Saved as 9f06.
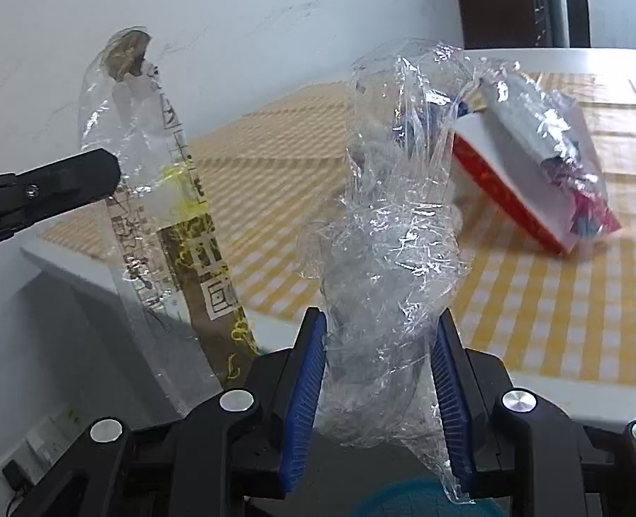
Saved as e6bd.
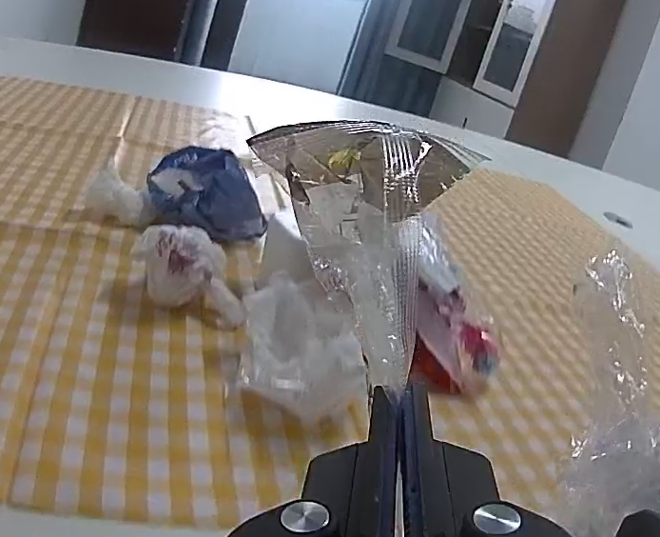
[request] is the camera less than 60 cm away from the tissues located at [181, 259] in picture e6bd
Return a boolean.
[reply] true
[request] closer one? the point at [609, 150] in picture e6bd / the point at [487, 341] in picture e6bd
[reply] the point at [487, 341] in picture e6bd
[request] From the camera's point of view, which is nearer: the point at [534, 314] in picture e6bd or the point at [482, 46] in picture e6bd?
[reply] the point at [534, 314] in picture e6bd
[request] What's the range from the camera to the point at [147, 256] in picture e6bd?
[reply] 37.2 cm
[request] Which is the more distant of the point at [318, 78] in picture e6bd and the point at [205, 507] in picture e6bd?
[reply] the point at [318, 78] in picture e6bd
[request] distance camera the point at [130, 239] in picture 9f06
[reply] 17.6 cm
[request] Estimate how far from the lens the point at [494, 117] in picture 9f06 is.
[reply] 29.9 cm
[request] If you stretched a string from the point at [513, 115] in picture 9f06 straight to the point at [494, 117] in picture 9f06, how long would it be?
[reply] 1.6 cm
